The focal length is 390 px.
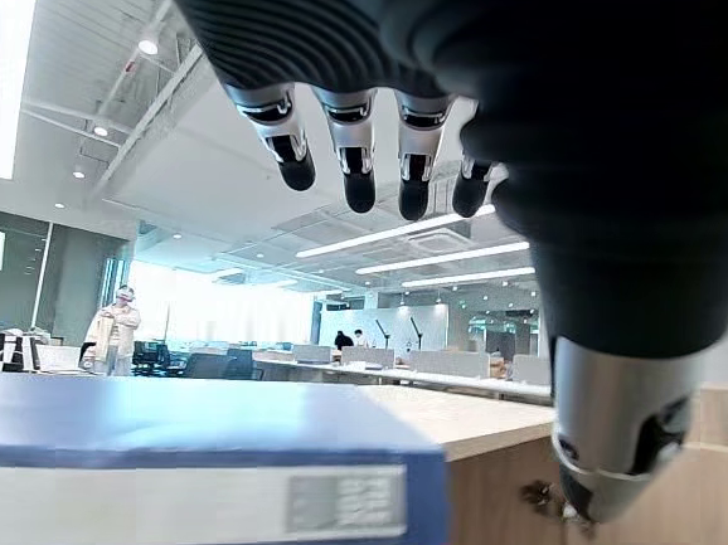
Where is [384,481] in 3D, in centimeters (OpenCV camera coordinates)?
(0.7, 6.8, 12.4)

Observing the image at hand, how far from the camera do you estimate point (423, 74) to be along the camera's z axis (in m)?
0.091

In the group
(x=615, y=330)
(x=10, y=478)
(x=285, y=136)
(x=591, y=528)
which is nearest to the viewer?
(x=615, y=330)

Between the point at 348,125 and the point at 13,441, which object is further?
the point at 348,125

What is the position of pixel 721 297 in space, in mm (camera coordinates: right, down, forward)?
(55, 4, 58)

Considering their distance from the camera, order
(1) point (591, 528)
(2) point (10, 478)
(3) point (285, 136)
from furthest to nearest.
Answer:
(1) point (591, 528)
(3) point (285, 136)
(2) point (10, 478)

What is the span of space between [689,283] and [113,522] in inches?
5.57

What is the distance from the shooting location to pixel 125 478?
112 millimetres

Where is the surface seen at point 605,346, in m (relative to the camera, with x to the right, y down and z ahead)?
(0.042, 0.013, 0.066)

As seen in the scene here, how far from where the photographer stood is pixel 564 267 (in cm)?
6.5

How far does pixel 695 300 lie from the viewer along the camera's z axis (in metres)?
0.057

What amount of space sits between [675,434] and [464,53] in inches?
3.06

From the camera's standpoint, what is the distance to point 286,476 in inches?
4.71

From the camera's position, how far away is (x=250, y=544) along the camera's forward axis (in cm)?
10.9

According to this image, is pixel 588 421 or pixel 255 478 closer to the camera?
pixel 588 421

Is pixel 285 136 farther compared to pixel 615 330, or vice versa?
pixel 285 136

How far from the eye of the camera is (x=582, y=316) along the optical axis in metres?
0.066

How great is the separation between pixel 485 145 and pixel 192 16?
61 mm

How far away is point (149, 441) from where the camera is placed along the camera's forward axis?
0.405ft

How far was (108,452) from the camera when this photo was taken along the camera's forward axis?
116mm

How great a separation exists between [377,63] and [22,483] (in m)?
0.140

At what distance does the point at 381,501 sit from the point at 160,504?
0.209ft
